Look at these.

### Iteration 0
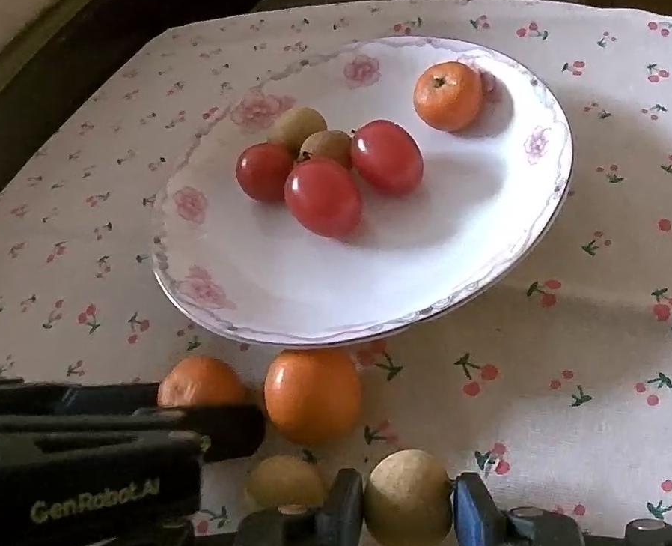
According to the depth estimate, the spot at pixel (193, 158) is 27 centimetres from the camera.
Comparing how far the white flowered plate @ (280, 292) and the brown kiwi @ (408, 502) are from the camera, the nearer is the brown kiwi.
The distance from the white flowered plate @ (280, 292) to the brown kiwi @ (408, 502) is 13 centimetres.

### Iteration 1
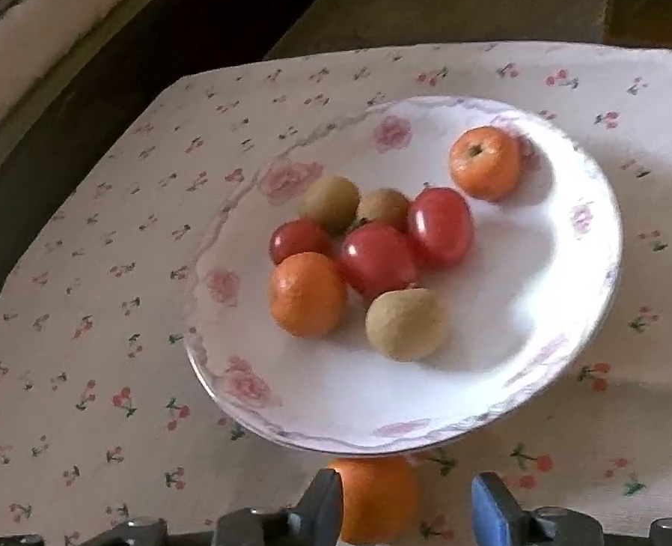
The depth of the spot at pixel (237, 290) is 26 centimetres.
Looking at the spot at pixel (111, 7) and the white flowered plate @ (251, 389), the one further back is the spot at pixel (111, 7).
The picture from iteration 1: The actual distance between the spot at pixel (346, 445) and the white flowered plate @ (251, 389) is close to 5 centimetres.
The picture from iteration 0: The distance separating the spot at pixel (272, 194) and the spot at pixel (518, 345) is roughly 13 centimetres.
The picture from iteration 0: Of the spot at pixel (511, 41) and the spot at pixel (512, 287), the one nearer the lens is the spot at pixel (512, 287).
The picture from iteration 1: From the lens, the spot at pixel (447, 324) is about 20 centimetres away.
